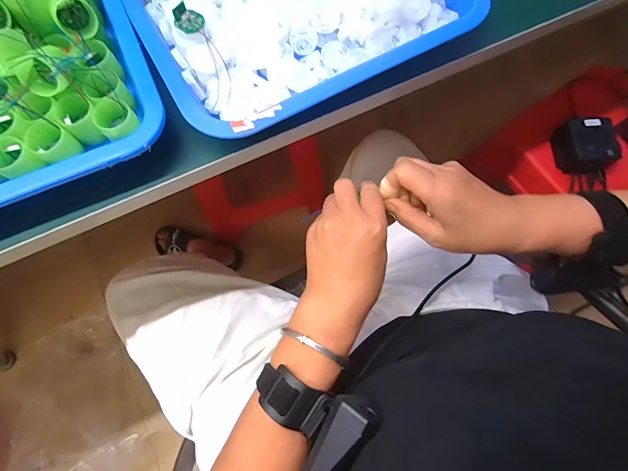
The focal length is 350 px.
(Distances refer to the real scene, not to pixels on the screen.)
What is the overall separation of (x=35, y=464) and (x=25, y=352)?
40.9 cm

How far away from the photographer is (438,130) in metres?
1.147

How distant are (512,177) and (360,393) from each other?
555mm

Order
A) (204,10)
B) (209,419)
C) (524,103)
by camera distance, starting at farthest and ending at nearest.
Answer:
1. (524,103)
2. (209,419)
3. (204,10)

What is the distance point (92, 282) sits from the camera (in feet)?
3.584

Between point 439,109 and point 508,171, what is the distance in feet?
1.733

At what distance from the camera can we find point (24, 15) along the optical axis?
278 millimetres

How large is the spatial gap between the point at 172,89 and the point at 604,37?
163.4 centimetres

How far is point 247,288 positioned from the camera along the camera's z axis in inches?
21.54

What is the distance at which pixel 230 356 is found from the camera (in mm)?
454

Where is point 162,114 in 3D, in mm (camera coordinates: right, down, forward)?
(-121, -97, 280)

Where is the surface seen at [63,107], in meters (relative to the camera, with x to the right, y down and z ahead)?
(-0.205, -0.104, 0.288)

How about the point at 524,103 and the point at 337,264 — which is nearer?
the point at 337,264

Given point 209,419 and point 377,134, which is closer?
point 209,419

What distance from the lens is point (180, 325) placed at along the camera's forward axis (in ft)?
1.605

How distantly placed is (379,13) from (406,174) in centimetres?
15.2

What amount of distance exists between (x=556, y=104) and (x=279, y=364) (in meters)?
0.633

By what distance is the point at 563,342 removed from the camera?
258mm

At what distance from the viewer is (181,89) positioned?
289 millimetres

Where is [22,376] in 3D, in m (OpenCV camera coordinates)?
(-0.846, 0.409, 1.003)

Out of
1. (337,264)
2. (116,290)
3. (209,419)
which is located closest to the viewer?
(337,264)

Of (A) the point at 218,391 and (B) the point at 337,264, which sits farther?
(A) the point at 218,391

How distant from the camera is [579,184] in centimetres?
57.5
